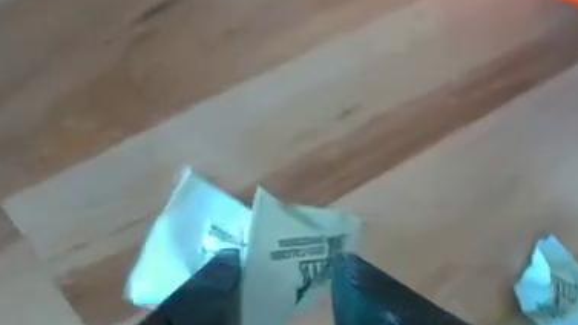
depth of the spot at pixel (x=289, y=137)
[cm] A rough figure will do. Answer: about 13 cm
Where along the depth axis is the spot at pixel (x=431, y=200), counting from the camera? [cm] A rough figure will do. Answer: about 16 cm
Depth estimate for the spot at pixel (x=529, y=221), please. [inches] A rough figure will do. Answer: about 8 in
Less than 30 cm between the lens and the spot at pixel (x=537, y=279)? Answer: yes
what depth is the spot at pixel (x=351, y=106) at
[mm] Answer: about 136 mm
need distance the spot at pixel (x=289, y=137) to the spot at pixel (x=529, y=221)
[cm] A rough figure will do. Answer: about 12 cm
